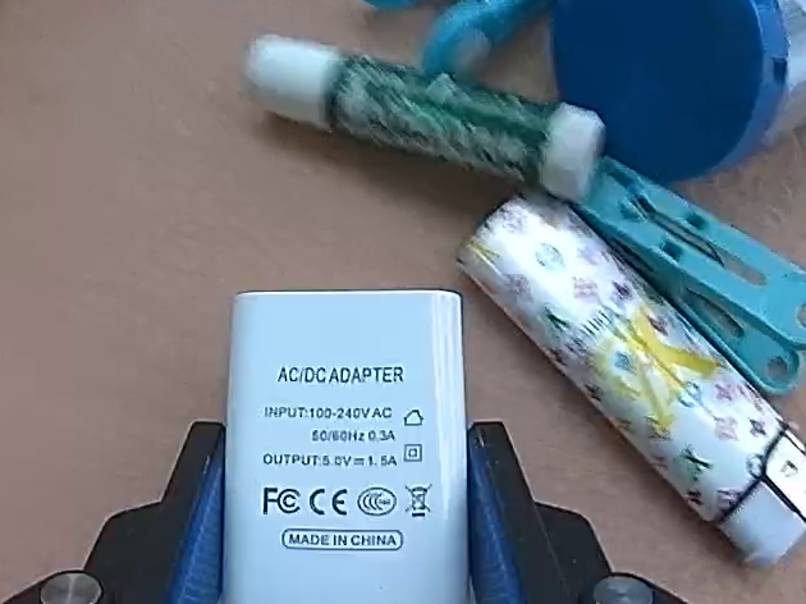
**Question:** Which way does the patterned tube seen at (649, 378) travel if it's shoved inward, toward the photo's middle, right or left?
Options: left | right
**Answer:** left

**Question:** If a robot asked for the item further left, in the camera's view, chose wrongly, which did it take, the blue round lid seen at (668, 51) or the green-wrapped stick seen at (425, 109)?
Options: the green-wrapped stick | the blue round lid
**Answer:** the blue round lid

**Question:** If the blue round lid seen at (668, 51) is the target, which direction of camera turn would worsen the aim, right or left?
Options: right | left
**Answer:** left

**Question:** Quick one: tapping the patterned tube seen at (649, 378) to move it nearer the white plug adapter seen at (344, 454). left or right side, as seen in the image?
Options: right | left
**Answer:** right

